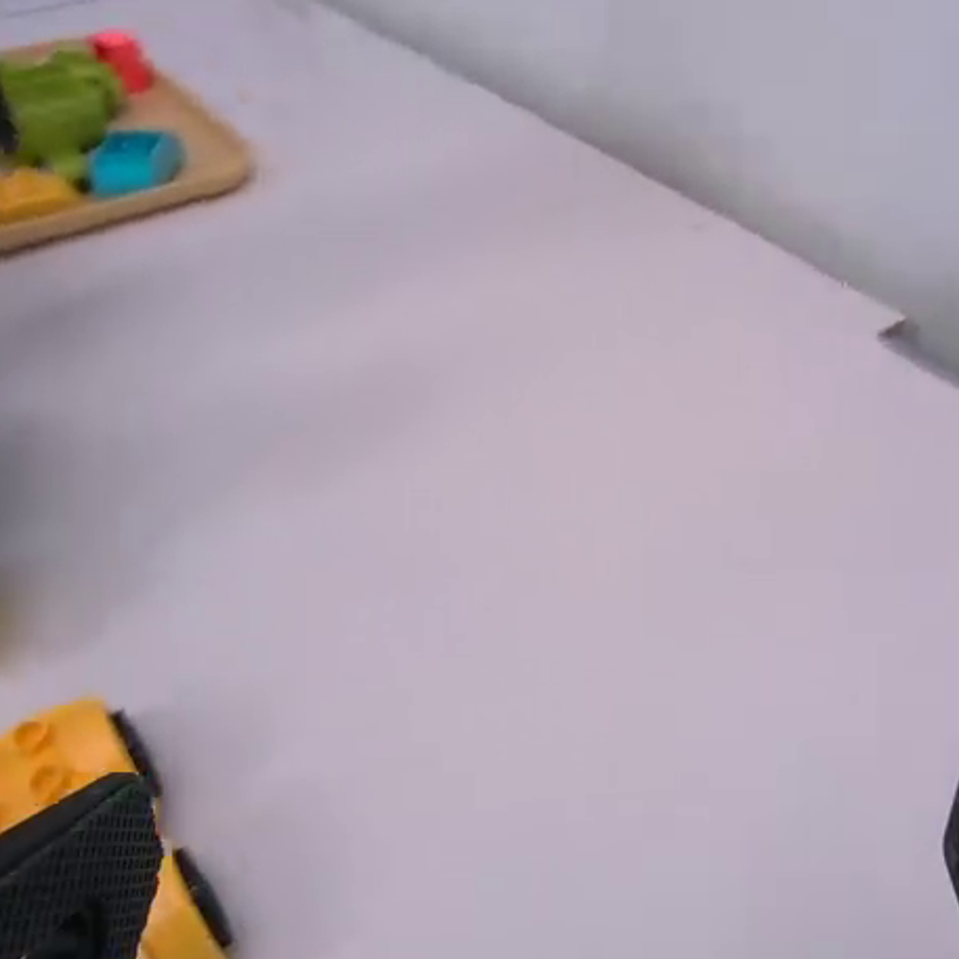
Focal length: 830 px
> find the forward offset of the car at (28, 790) from the fingertips along the approach axis
87 mm
> What is the lateral distance, with direction, from the gripper tips to the car at (28, 790)?
134 mm left
